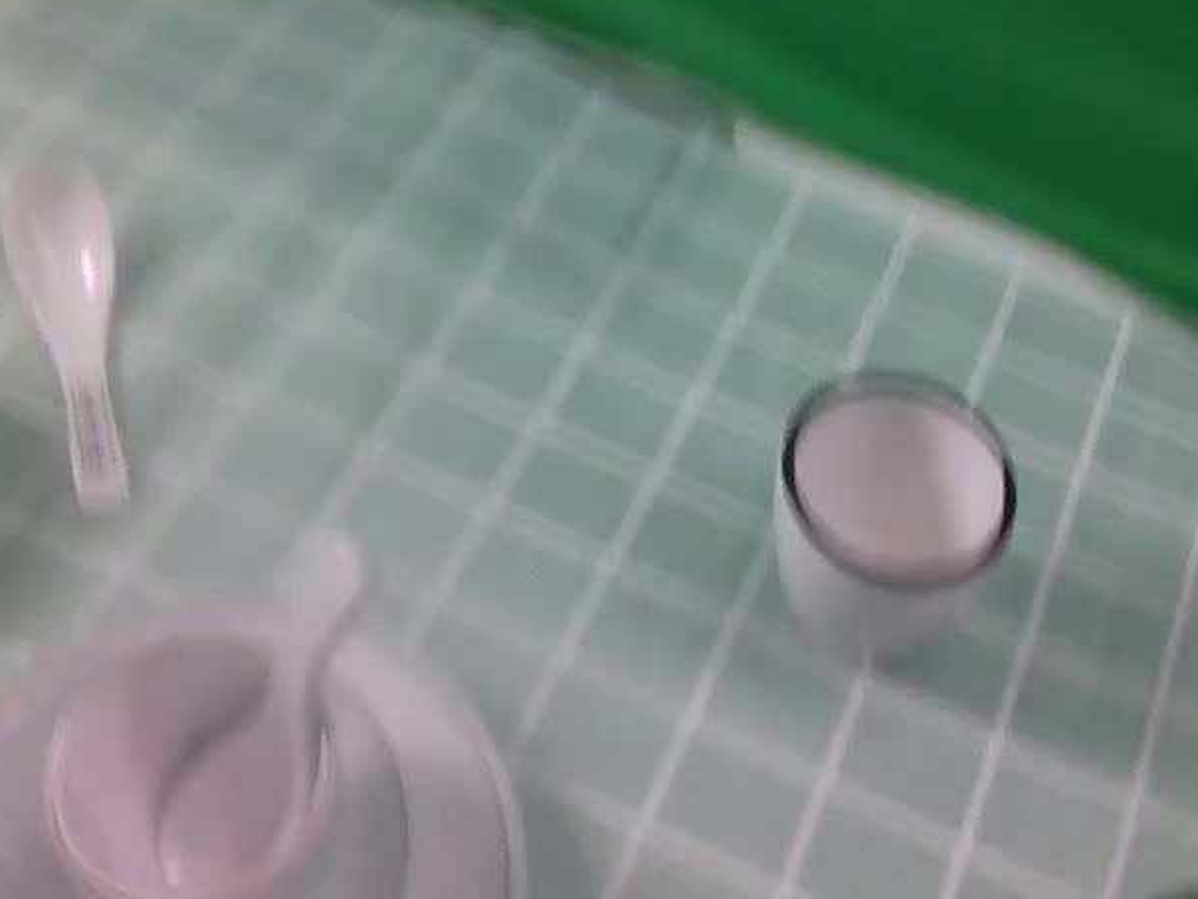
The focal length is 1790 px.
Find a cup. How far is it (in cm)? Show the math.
Pixel: (898, 480)
Endpoints: (873, 658), (913, 375)
Size in the image = √((913 - 873)² + (658 - 375)²) = 286 px
Actual size ≈ 9.7 cm
Depth = focal length · actual size / size in the image = 1790 · 9.7 / 286 = 60.7 cm
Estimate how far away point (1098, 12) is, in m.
0.688
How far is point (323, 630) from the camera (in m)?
0.572
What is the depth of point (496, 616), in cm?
60.7
